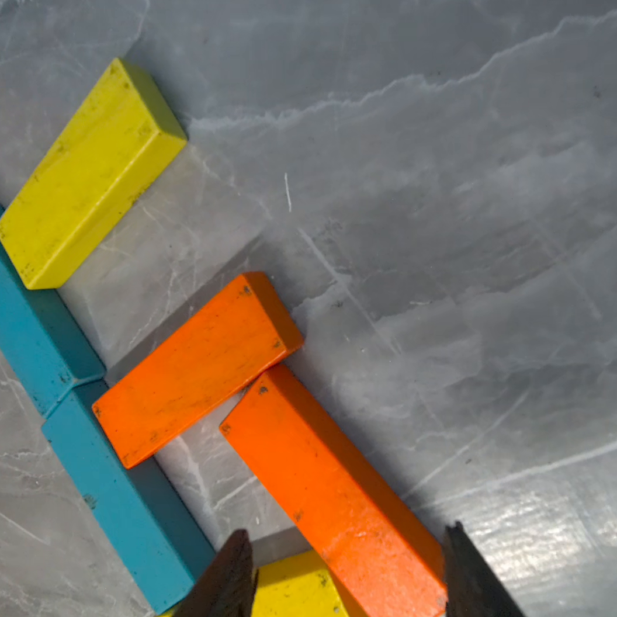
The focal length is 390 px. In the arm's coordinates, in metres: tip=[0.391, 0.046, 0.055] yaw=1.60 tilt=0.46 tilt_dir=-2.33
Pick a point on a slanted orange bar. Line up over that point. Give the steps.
Slanted orange bar: pixel (333, 482)
Spot straight below the gripper: (394, 467)
Error right in the picture ≈ -0.017 m
Error up in the picture ≈ -0.001 m
Picture right, in the arm's axes = (cos(yaw), sin(yaw)) = (cos(1.60), sin(1.60)) = (-0.029, 1.000)
Picture up, in the arm's axes = (-sin(yaw), cos(yaw)) = (-1.000, -0.029)
Move = error right * picture right + error up * picture up = -0.017 * (-0.029, 1.000) + (-0.001) * (-1.000, -0.029) = (0.001, -0.017) m
Target = tip + move = (0.391, 0.046) + (0.001, -0.017) = (0.392, 0.029) m
Distance to move = sqrt(0.001^2 + (-0.017)^2) = 0.017 m
Already lined up (within 0.02 m)? 0.017 < 0.02, so yes
